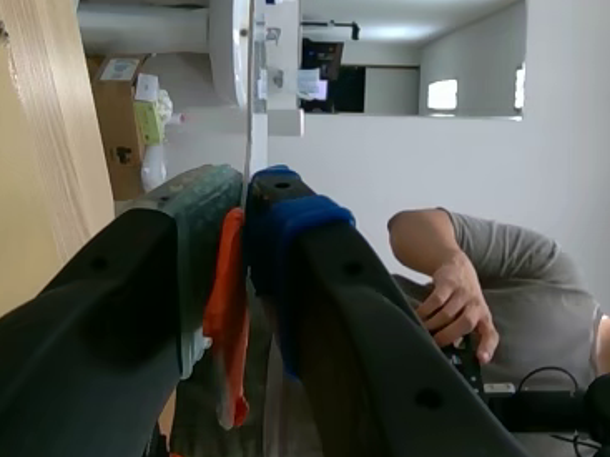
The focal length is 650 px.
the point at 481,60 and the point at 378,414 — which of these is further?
the point at 481,60

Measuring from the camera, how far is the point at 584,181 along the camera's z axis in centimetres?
243.3

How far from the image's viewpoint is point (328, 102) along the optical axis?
8.440ft

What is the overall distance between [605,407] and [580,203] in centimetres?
166.7

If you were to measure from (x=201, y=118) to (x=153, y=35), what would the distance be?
36.5 centimetres

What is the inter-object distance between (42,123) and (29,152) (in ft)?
0.938

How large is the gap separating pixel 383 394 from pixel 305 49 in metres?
2.559

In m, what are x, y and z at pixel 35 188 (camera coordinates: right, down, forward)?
(-0.082, -0.012, 0.197)

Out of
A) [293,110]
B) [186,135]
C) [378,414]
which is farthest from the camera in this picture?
[186,135]

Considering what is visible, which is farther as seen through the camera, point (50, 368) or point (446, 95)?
point (446, 95)

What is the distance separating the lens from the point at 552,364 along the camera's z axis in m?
1.065

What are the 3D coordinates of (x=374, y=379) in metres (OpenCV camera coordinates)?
(0.007, 0.016, 0.070)

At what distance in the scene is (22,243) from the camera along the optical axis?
0.195m

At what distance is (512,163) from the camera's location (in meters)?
2.442

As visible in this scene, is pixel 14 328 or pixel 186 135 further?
pixel 186 135

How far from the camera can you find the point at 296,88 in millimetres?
2384

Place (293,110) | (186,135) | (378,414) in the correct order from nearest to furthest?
1. (378,414)
2. (293,110)
3. (186,135)

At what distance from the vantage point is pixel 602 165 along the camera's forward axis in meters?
2.417

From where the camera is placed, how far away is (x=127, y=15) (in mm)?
2262

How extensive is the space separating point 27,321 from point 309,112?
2.426m

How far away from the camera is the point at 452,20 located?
2646mm

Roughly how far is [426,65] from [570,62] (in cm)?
58.2

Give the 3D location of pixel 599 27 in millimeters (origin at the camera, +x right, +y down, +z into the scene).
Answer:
(1083, -739, 2321)
